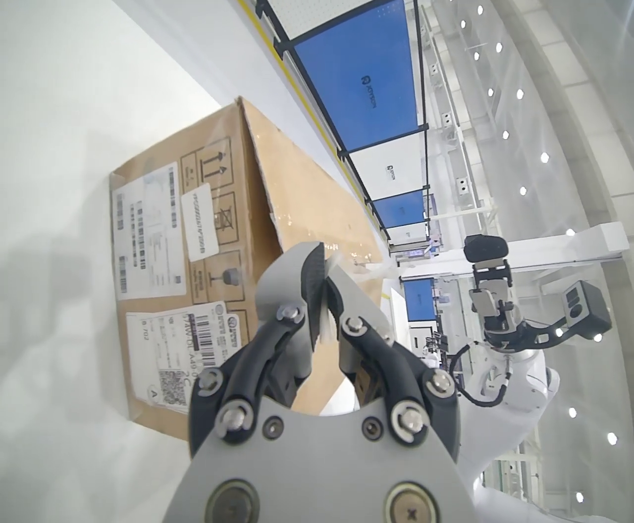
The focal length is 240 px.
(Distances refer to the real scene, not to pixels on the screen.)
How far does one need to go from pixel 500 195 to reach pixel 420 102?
448.6cm

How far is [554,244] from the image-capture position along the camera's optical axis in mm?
4226

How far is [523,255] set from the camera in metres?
4.448

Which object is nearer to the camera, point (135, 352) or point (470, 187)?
point (135, 352)

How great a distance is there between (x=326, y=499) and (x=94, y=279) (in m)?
0.252

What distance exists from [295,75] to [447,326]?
663.7 centimetres

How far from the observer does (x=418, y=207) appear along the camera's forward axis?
4.440m

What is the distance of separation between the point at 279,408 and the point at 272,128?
0.613 feet

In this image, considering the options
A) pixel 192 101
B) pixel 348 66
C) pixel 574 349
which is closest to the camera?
pixel 192 101

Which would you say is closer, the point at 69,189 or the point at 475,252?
the point at 69,189

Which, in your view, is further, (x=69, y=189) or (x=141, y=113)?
(x=141, y=113)

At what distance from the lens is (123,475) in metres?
0.189

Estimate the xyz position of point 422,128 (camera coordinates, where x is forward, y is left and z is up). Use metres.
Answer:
(2.706, -1.135, 1.545)

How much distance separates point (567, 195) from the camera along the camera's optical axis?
4358 mm

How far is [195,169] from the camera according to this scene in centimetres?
16.4

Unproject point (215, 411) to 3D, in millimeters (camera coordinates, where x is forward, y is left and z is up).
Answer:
(64, 30, -42)

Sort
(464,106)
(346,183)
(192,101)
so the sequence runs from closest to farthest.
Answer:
(192,101) < (346,183) < (464,106)

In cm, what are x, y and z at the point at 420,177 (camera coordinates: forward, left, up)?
(359.0, -146.9, 127.6)

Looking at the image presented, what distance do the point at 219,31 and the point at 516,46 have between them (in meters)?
6.702

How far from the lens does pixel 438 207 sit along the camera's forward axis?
18.896 ft

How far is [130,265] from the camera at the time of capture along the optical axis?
0.646 ft

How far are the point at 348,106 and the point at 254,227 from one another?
2.845m

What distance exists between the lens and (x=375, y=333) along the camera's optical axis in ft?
0.278
